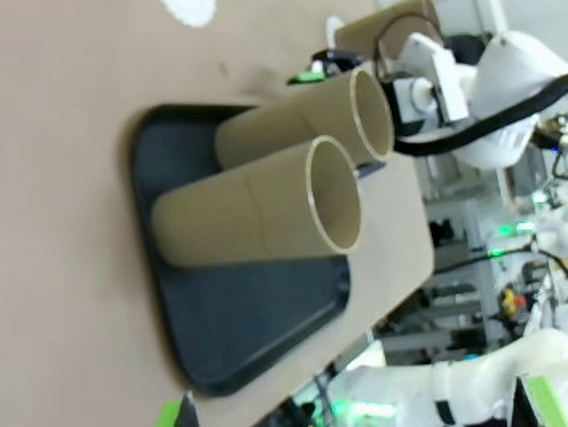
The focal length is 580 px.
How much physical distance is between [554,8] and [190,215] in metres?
4.658

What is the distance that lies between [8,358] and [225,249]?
179 mm

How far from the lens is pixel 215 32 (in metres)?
0.609

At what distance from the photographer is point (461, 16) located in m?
3.936

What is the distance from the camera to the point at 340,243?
0.432 meters

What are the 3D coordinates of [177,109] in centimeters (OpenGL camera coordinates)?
(-9.7, 9.3, -51.9)

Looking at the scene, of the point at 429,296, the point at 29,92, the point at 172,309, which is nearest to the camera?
the point at 29,92

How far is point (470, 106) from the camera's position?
0.637 m

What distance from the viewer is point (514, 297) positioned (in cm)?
229.5

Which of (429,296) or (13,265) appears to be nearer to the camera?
(13,265)

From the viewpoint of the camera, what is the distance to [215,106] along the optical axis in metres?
0.565

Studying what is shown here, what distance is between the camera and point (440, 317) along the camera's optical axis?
2.687 metres

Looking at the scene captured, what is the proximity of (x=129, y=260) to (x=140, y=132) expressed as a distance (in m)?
0.107

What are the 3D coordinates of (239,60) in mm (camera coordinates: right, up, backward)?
(-50, 171, -639)

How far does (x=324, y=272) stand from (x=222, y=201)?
31.5cm

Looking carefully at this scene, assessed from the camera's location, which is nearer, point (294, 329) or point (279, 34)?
point (294, 329)

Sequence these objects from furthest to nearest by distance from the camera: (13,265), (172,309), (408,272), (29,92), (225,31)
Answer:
(408,272) → (225,31) → (172,309) → (29,92) → (13,265)

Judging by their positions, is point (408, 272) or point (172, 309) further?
point (408, 272)

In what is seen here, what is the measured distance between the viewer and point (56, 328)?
38.0 cm

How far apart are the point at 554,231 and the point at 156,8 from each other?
6.824ft

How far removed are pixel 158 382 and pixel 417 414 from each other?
2.057 ft

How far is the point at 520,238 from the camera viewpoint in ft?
7.557

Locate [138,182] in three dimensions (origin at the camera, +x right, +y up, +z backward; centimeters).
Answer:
(-11.8, 2.5, -46.3)
